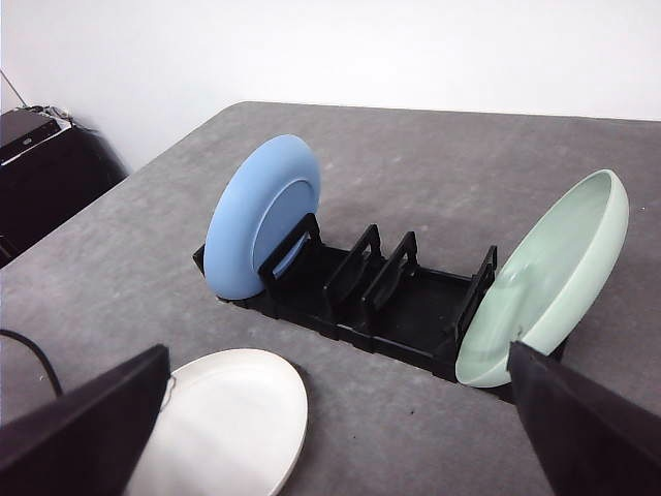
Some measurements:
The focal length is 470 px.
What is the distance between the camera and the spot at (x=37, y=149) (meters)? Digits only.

1.522

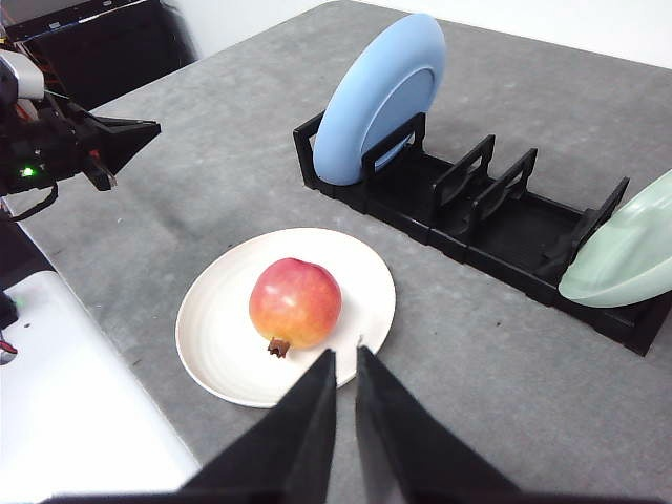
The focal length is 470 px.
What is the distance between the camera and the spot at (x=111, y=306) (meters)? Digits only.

0.495

